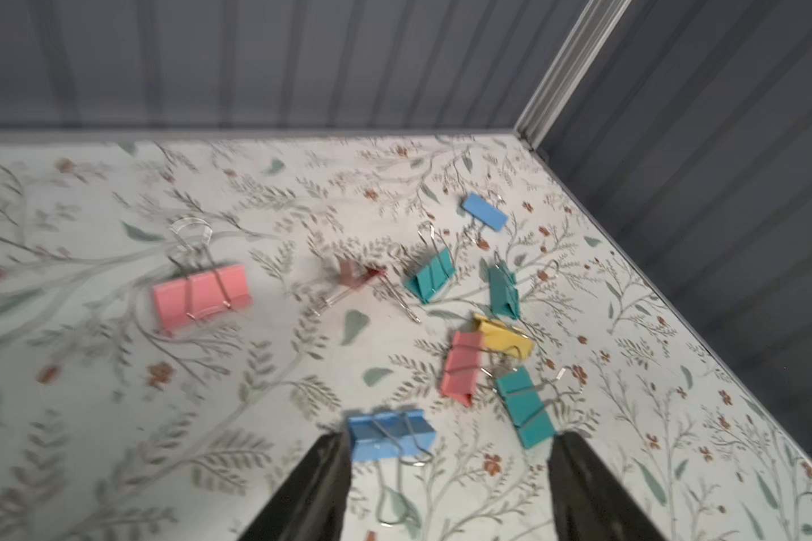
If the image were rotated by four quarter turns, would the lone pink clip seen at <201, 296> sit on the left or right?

Left.

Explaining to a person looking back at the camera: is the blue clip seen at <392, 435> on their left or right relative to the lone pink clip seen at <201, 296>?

Left.

